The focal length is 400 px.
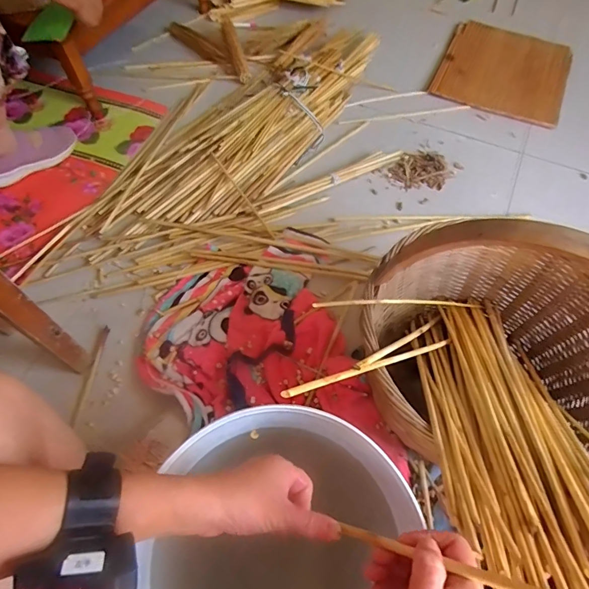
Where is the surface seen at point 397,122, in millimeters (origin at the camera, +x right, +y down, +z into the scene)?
(308, -513, 1182)

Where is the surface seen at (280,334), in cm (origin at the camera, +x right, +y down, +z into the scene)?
(-2.8, 8.0, 80.5)

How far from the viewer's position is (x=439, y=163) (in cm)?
108.8

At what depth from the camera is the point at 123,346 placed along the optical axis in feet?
2.770

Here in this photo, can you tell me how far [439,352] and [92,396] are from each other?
0.665 meters

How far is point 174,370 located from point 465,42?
1473 millimetres

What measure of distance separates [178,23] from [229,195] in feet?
2.827

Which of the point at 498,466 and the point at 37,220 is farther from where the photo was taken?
the point at 37,220

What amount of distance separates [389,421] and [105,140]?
1.065 metres

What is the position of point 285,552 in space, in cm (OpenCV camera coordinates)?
(-1.2, 36.1, 55.6)

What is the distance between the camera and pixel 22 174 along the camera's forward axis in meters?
1.041

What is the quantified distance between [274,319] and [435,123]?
812 mm

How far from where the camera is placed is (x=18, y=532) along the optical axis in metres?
0.266

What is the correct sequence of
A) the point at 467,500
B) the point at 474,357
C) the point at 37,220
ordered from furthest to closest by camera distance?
the point at 37,220 → the point at 474,357 → the point at 467,500

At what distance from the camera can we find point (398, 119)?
3.905 ft

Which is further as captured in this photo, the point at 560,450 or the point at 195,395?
the point at 195,395

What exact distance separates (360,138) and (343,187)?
18.7 centimetres

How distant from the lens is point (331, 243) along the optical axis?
0.973 meters

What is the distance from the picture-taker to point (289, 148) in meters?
1.093

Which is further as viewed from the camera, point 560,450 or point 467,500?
point 560,450

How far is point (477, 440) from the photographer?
1.591 feet

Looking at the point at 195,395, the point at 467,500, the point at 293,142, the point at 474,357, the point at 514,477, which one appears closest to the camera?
the point at 467,500

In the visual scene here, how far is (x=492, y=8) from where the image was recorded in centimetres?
151.7
